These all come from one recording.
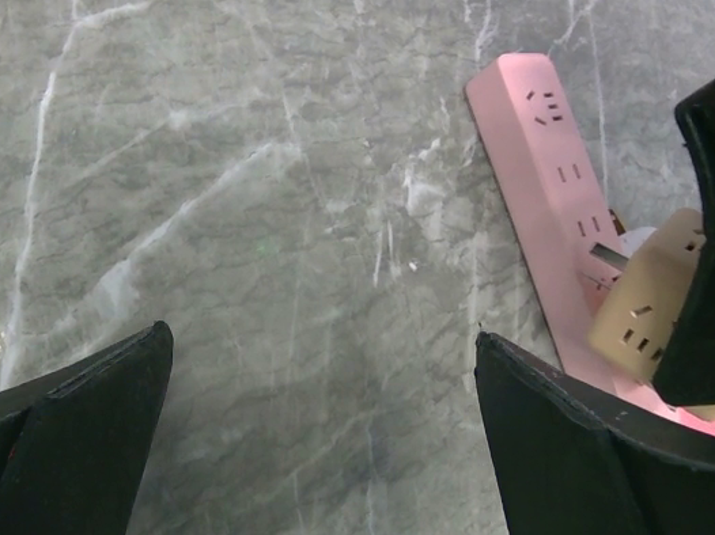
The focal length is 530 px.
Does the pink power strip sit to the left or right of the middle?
right
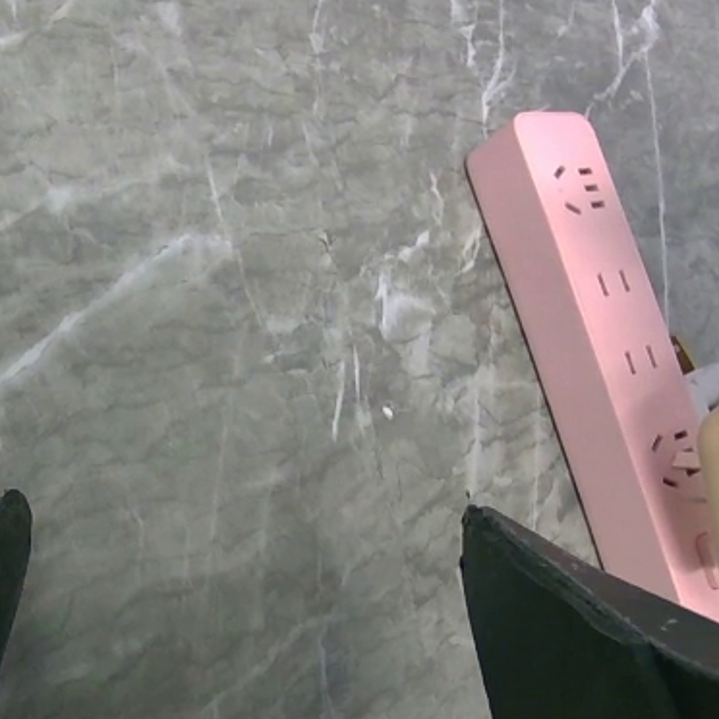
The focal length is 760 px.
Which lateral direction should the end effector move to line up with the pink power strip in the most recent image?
right
